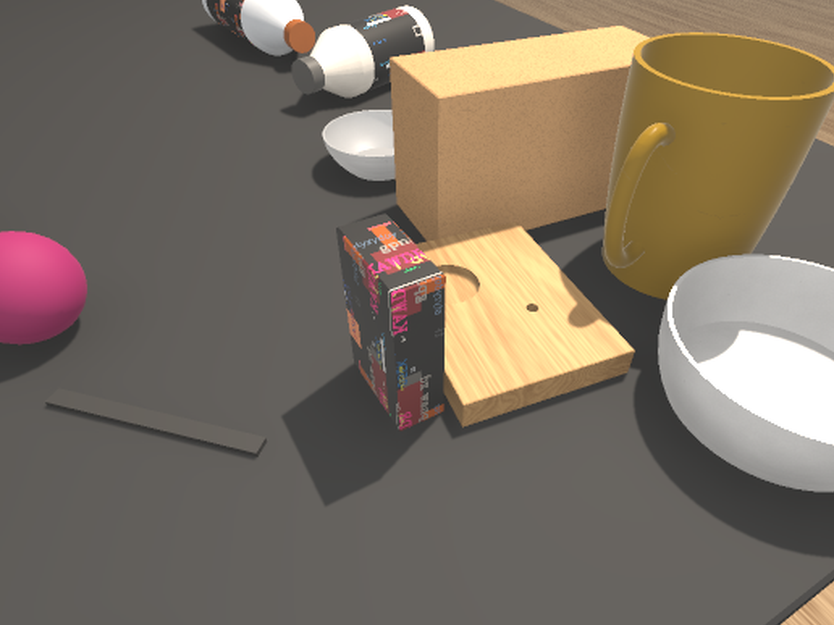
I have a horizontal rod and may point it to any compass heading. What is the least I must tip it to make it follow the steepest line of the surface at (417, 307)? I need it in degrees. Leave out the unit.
90
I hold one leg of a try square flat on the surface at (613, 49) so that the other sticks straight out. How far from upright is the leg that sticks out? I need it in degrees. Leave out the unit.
0
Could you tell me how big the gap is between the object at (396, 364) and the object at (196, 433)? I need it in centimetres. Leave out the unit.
5.5
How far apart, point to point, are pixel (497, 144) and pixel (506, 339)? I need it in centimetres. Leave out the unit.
12.4
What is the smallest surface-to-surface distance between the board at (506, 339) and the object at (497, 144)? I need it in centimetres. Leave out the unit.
0.5
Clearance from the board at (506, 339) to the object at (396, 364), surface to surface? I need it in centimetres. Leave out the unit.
0.5
